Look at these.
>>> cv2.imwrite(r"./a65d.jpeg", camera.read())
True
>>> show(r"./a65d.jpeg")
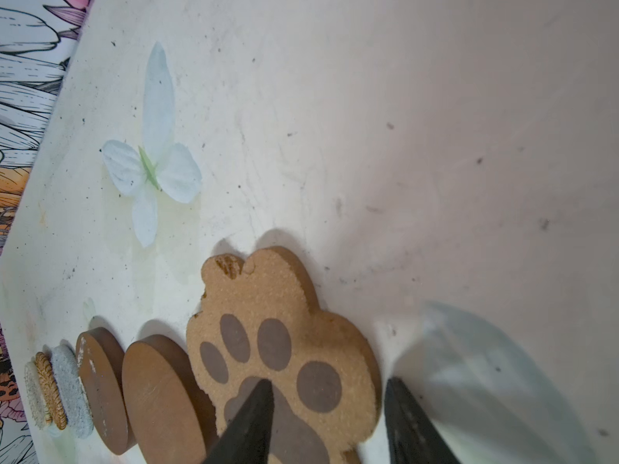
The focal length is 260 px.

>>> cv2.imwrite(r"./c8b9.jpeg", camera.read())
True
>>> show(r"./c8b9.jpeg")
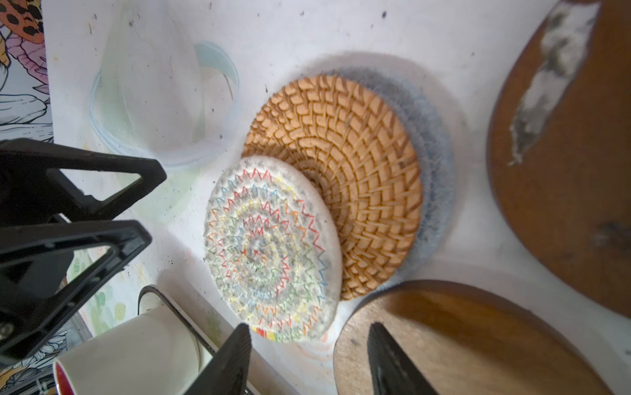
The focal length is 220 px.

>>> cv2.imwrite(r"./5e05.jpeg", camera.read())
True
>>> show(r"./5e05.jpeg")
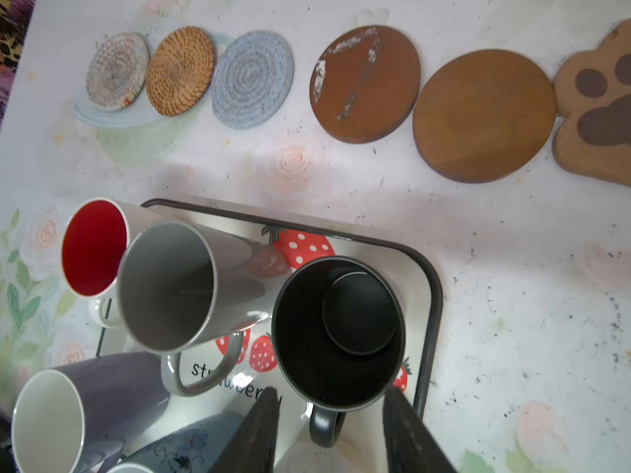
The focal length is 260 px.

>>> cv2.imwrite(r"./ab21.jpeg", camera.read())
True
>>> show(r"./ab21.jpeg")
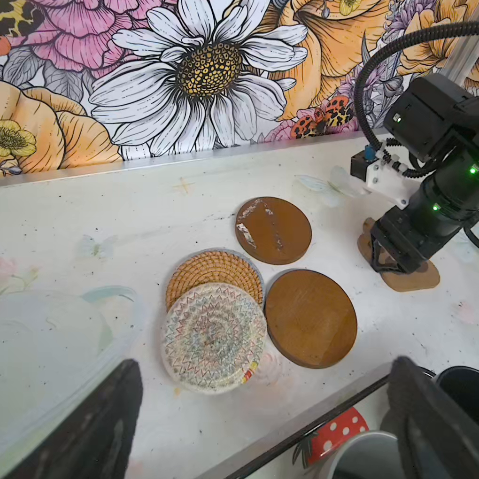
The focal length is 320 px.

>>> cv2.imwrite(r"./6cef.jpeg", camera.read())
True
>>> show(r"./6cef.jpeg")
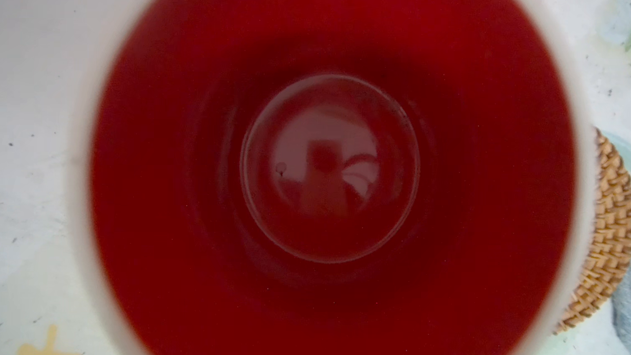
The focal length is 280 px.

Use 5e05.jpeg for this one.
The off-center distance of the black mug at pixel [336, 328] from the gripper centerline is 0.8 cm to the right.
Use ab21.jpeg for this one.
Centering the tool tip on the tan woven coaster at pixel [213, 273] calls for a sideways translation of 6.1 cm to the left.
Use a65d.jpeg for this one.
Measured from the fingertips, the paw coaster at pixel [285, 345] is 2.8 cm away.
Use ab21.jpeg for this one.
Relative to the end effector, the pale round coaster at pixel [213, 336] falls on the left.
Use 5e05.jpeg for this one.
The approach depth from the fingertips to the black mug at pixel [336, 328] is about 12.3 cm.
